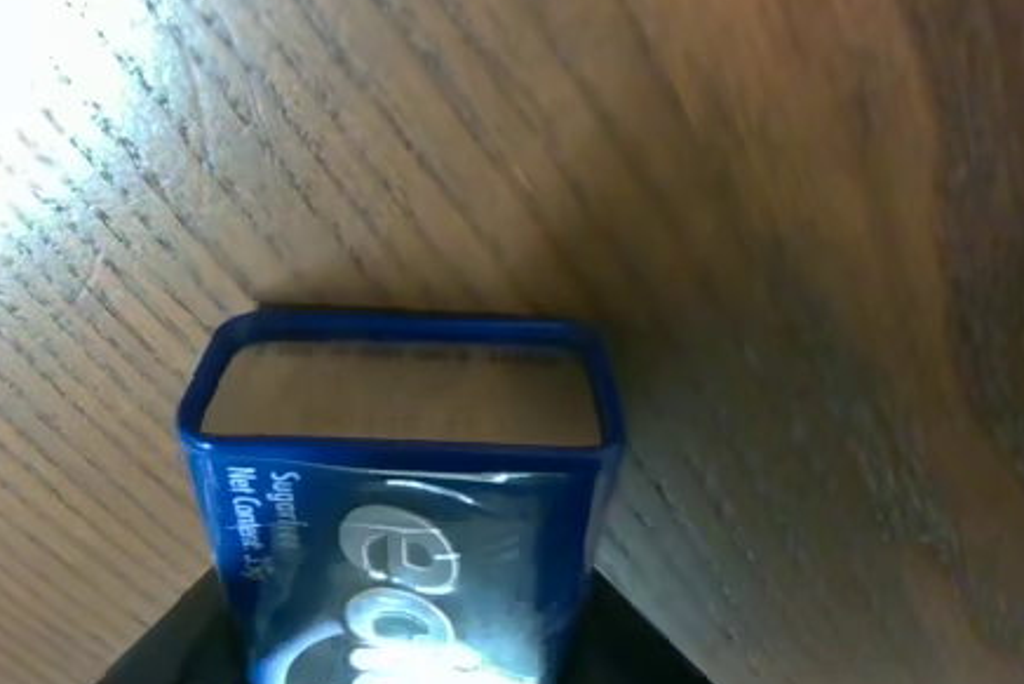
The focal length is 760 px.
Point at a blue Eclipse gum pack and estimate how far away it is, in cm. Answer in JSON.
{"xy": [402, 522], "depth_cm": 6.7}
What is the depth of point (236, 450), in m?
0.07
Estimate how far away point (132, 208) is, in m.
0.08
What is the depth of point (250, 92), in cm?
6.9
